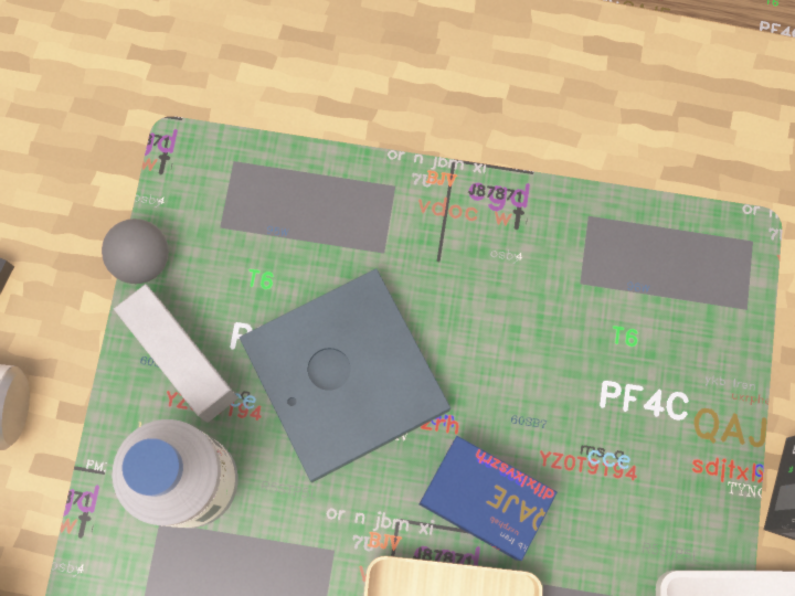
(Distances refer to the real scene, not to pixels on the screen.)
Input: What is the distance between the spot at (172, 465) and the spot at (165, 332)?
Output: 126 mm.
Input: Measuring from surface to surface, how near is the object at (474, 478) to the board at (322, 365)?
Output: 18 mm.
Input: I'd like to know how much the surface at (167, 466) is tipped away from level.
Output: 0°.
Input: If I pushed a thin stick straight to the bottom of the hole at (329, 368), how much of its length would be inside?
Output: 5 mm.
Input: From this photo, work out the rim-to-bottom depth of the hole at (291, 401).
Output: 4 mm.
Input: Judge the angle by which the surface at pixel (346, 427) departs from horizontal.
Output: 0°.
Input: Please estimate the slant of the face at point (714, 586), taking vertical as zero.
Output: 90°.
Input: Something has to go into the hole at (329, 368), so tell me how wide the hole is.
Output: 28 mm.
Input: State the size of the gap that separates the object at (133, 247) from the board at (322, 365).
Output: 68 mm.
